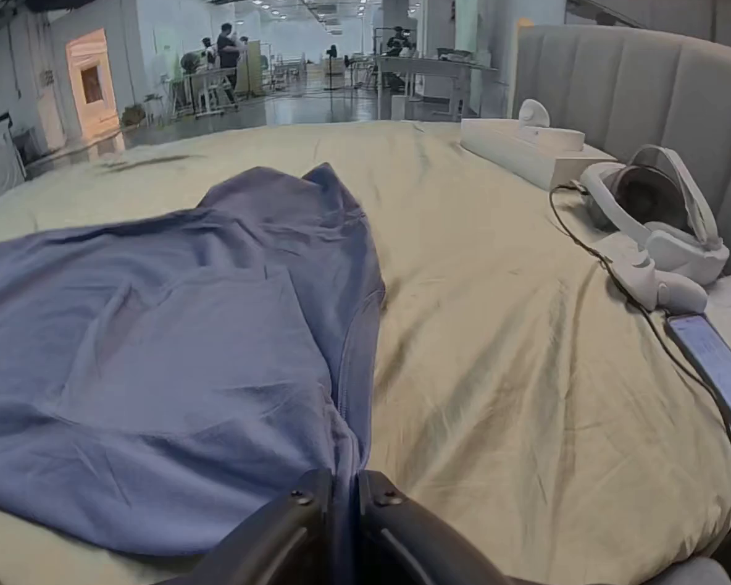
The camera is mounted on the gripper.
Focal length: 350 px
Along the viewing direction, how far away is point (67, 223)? 17.5 in
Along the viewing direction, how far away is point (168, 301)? 10.8 in
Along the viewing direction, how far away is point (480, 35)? 117.6 in
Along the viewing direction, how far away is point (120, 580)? 4.1 in
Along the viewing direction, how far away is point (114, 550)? 4.6 in
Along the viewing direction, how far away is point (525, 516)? 5.7 in
